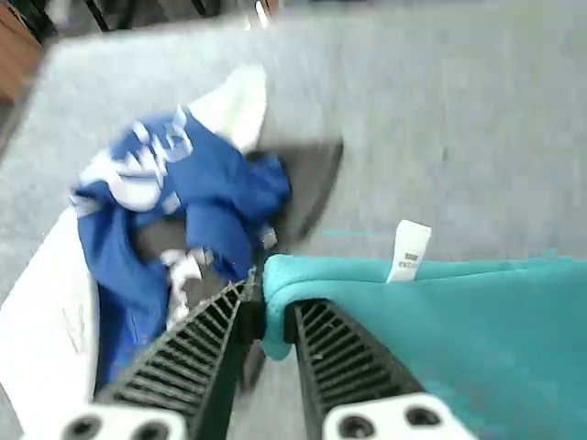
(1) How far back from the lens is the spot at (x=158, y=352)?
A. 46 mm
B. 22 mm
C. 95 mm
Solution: C
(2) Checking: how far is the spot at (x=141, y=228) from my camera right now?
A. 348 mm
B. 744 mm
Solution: A
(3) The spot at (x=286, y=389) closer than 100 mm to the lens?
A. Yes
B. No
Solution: B
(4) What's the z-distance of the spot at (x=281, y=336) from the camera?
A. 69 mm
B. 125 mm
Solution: B
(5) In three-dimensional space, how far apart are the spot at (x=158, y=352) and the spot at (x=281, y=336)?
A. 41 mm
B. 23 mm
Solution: A
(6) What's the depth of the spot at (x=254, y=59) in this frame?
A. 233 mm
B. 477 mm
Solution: B
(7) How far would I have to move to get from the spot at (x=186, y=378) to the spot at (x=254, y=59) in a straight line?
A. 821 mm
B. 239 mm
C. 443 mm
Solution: C
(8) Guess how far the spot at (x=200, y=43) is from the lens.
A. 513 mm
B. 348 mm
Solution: A
